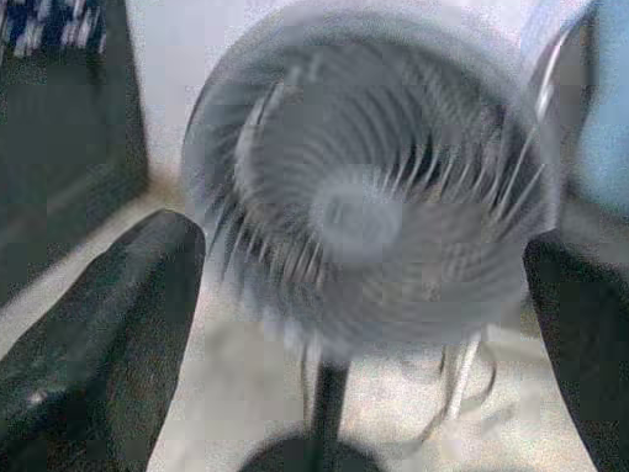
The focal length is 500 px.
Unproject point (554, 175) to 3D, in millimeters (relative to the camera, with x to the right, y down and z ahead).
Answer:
(145, -36, 299)

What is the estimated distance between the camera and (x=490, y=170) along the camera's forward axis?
0.304 metres

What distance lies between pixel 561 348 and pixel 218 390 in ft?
3.125

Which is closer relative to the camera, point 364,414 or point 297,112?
point 297,112

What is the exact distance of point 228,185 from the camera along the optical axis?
352mm

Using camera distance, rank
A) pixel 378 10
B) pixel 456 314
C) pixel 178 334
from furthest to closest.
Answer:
pixel 456 314, pixel 378 10, pixel 178 334

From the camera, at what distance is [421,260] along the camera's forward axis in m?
0.338

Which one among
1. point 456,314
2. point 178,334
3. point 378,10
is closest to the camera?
point 178,334

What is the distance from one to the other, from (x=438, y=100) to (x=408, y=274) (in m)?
0.119

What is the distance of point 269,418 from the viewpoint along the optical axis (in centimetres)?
93.4

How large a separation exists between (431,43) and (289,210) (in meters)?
0.143

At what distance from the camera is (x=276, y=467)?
2.750 ft

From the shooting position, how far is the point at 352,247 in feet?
1.118

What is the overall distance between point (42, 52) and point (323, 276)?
92.6cm

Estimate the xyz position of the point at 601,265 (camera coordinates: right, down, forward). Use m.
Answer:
(0.045, 0.005, 0.078)

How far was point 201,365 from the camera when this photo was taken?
1.012 meters

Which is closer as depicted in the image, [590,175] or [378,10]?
[378,10]

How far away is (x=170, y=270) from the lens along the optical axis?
80 millimetres

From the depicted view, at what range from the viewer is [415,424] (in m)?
0.925

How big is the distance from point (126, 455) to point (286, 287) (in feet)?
1.033

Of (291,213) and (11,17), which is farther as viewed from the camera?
(11,17)

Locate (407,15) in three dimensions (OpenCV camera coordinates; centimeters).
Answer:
(5.4, -12.8, 28.6)

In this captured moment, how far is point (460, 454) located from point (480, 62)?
792 millimetres
